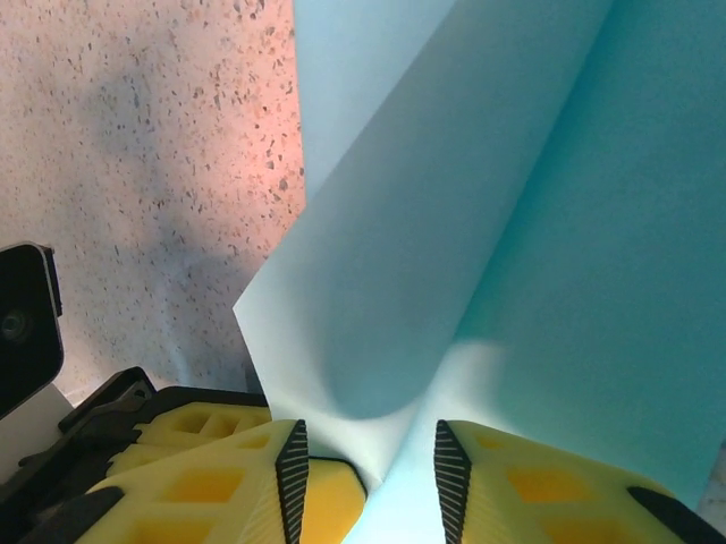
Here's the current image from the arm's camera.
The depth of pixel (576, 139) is 7cm.
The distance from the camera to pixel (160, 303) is 20cm.
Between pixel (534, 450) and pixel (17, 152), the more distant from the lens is pixel (17, 152).
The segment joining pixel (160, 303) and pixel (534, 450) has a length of 18cm.
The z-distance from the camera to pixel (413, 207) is 9cm.
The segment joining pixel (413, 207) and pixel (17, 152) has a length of 32cm.
